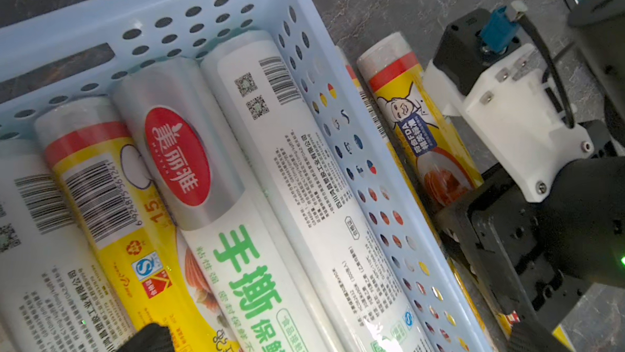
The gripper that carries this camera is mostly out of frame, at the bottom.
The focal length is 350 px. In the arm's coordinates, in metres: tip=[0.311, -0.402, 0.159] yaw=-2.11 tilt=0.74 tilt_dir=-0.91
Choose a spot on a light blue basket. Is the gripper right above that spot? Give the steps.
Light blue basket: at (169, 17)
Where the gripper would land: (277, 289)
Error right in the image: about -0.058 m
Error up in the image: about 0.119 m
Image right, in the arm's axes = (cos(yaw), sin(yaw)) = (cos(-2.11), sin(-2.11)) = (-0.513, -0.858)
Image up, in the arm's axes = (-sin(yaw), cos(yaw)) = (0.858, -0.513)
Move = error right * image right + error up * image up = -0.058 * (-0.513, -0.858) + 0.119 * (0.858, -0.513) = (0.132, -0.011) m
New position = tip + move = (0.311, -0.402) + (0.132, -0.011) = (0.443, -0.413) m
Distance to move = sqrt(0.132^2 + (-0.011)^2) = 0.132 m
Lined up (within 0.02 m)? 0.132 >= 0.02, so no
